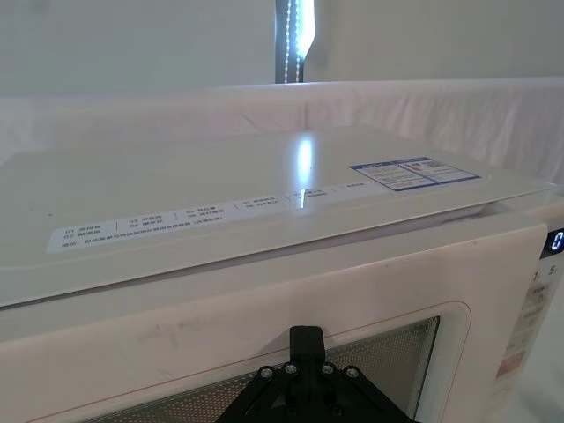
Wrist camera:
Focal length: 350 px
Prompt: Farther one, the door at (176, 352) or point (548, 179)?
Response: Point (548, 179) is farther.

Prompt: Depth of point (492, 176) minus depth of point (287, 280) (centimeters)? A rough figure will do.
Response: Point (492, 176) is 13 cm farther back.

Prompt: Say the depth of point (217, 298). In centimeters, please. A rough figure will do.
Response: Looks like 16 cm.

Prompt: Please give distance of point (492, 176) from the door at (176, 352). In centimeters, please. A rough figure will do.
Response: 28 cm

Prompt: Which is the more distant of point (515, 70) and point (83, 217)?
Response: Point (515, 70) is the more distant one.

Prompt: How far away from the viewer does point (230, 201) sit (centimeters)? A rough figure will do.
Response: The depth is 24 cm.

